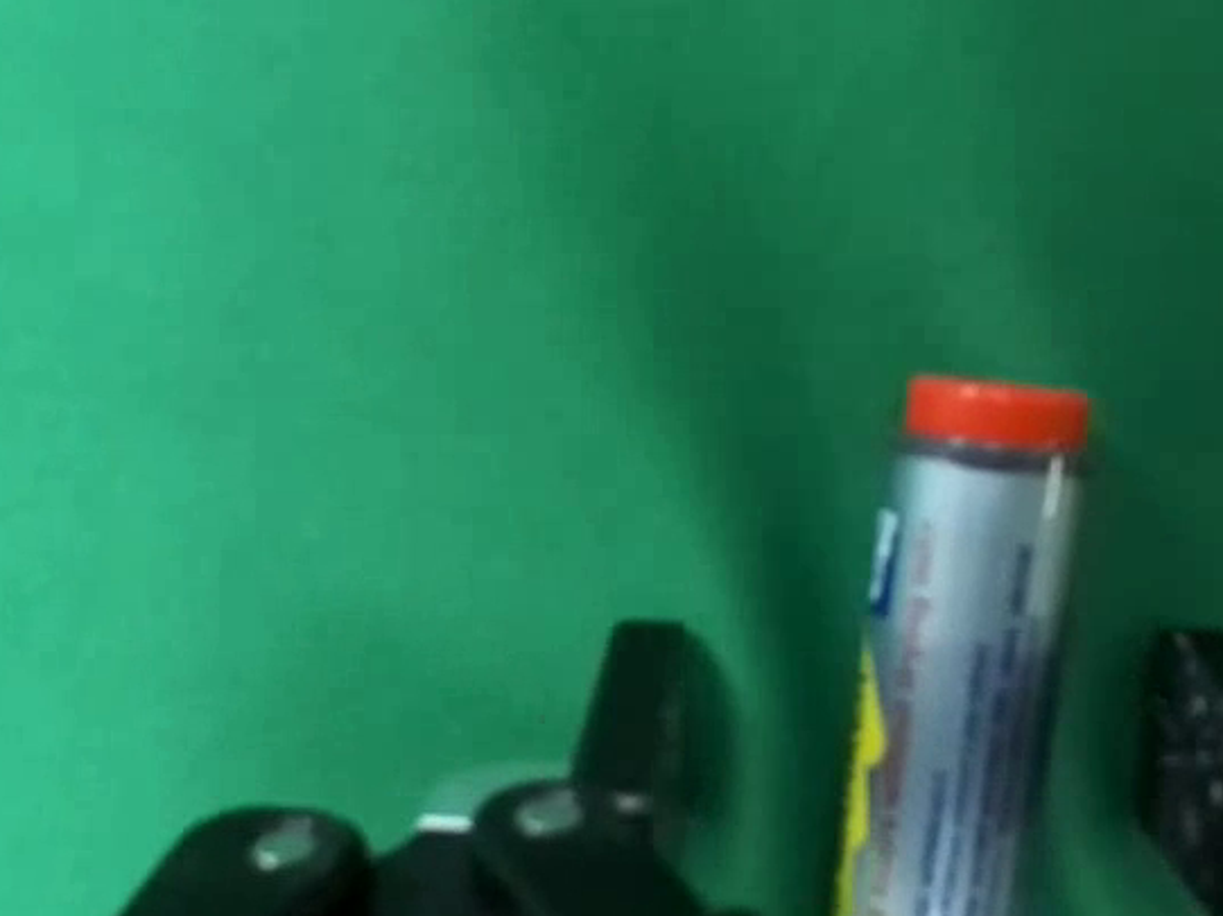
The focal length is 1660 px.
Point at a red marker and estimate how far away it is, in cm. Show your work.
Location: (973, 618)
Opposite edges: (857, 720), (1048, 743)
Apparent size = sqrt((1048 - 857)^2 + (743 - 720)^2) = 192 px
Real size: about 1.8 cm
Depth = focal length * real size / apparent size = 1660 * 1.8 / 192 = 15.6 cm
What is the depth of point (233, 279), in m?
0.160
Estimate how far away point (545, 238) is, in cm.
16.1
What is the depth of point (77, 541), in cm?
16.4
